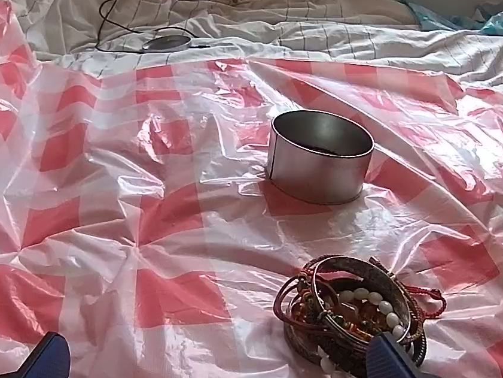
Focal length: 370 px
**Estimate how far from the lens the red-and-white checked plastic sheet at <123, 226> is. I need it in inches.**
11.6

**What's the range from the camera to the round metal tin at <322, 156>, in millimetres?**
288

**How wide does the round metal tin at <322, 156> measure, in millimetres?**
90

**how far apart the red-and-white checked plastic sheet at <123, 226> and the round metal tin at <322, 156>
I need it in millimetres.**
172

